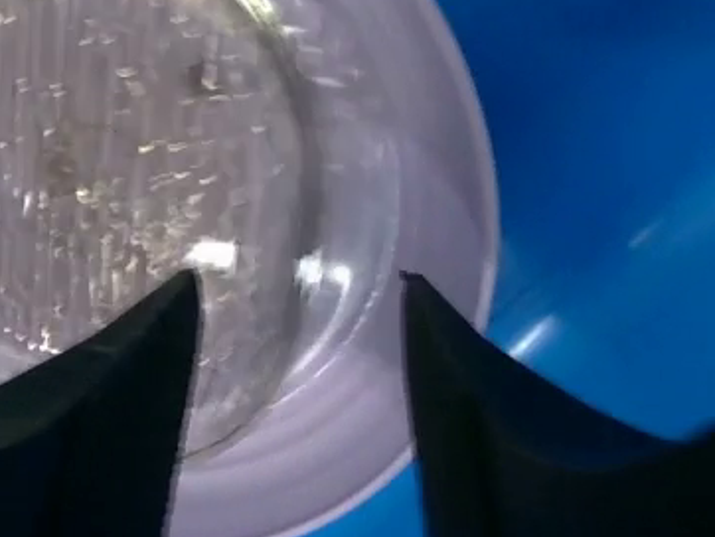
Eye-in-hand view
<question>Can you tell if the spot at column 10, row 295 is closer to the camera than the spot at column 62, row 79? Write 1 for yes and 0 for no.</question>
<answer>0</answer>
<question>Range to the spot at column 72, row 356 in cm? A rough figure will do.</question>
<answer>~10 cm</answer>
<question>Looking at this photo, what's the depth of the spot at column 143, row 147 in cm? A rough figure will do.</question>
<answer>~19 cm</answer>
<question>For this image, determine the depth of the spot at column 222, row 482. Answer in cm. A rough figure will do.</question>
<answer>~22 cm</answer>
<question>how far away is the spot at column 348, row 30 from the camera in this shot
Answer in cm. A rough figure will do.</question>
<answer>~17 cm</answer>
